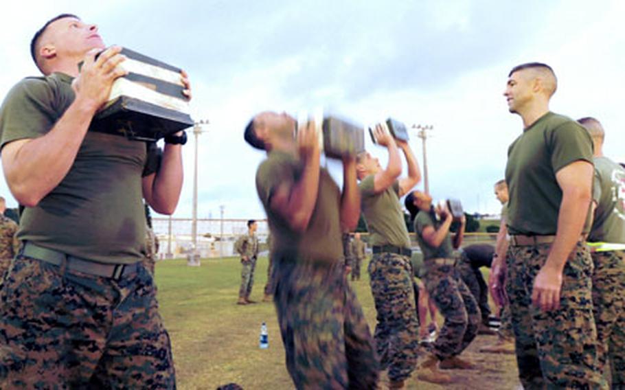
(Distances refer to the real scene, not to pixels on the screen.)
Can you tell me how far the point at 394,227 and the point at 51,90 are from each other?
358 cm

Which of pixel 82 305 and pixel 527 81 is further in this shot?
pixel 527 81

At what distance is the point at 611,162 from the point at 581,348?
84.6 inches

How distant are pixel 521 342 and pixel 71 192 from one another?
288cm

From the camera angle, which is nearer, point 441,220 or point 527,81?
point 527,81

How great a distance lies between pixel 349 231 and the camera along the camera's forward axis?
3299 mm

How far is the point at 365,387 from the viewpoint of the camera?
2736 millimetres

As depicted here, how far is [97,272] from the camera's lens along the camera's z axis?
210cm

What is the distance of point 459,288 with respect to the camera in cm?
640

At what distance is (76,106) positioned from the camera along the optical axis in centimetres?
193

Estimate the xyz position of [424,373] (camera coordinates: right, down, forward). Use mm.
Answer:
(1232, 1963, 5414)

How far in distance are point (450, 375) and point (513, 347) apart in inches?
67.1

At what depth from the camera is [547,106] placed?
11.0 ft

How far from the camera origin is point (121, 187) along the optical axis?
224 centimetres

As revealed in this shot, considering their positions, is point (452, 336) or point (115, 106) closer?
point (115, 106)

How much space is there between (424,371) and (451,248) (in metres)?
1.50

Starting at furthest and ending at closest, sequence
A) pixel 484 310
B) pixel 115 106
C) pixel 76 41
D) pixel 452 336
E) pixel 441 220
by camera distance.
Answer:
pixel 484 310, pixel 441 220, pixel 452 336, pixel 76 41, pixel 115 106

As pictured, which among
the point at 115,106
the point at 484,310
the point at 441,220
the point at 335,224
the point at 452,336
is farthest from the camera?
the point at 484,310

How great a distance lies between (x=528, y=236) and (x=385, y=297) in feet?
6.15

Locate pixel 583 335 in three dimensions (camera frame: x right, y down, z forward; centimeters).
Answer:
(155, 80, 282)

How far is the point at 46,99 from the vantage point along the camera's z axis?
2.09 meters

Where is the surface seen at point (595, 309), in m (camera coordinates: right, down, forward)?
(2.16, 0.87, 3.77)

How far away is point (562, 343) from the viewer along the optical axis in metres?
2.82
